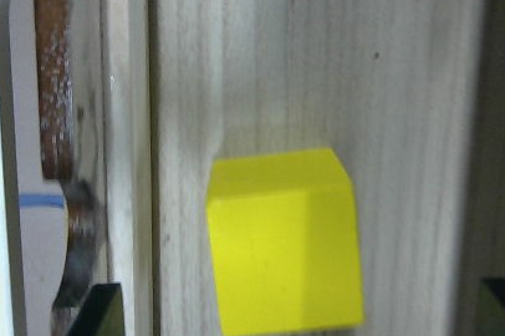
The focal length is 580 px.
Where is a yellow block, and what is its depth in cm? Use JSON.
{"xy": [279, 209], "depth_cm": 18.8}
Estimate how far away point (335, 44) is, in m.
0.229
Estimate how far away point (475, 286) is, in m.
0.248
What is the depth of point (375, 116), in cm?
23.4
